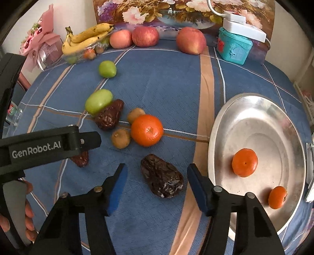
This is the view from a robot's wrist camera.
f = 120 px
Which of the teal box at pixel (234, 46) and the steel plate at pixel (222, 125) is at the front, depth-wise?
That's the steel plate.
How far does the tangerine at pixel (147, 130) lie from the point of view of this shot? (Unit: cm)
Its depth is about 13.9 cm.
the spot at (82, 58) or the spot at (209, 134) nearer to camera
Going with the spot at (209, 134).
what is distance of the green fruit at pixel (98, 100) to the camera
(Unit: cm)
That's 16.5 cm.
